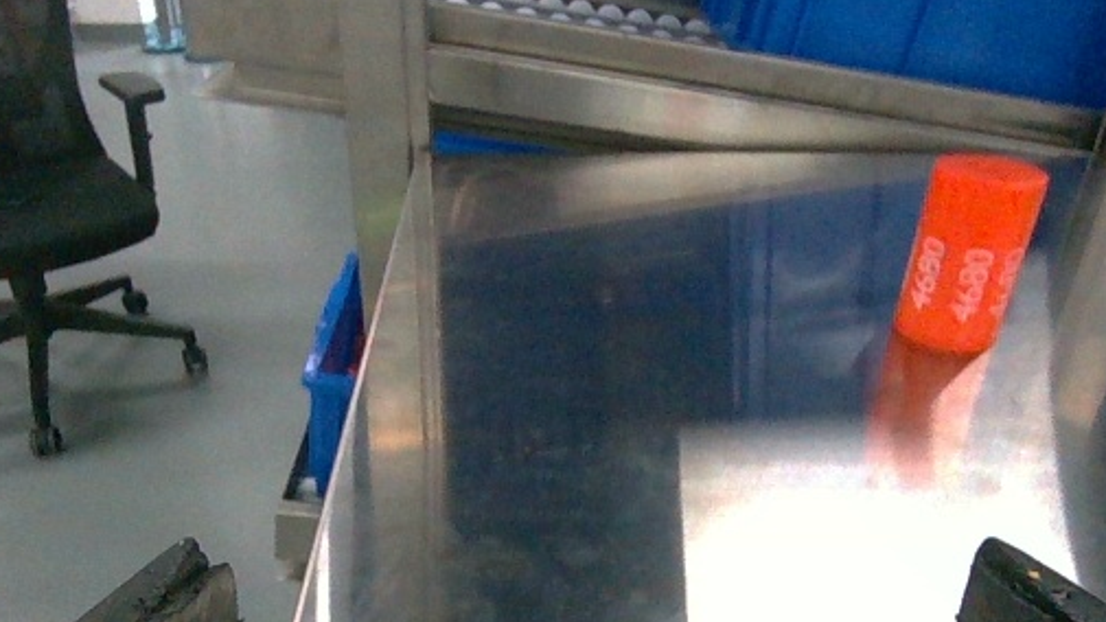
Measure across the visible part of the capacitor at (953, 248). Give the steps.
Actual span: about 4.6 cm
Opposite edges: (917, 238), (1020, 268)
Apparent span = sqrt((1020 - 917)^2 + (268 - 238)^2) = 107 px
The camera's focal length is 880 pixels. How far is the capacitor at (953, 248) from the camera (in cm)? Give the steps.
Depth = focal length * actual span / apparent span = 880 * 4.6 / 107 = 37.8 cm
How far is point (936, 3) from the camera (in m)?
0.74
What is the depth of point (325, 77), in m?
0.72
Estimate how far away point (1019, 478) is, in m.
0.33
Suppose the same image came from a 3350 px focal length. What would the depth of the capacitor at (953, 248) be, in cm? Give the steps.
Depth = focal length * actual span / apparent span = 3350 * 4.6 / 107 = 144.0 cm
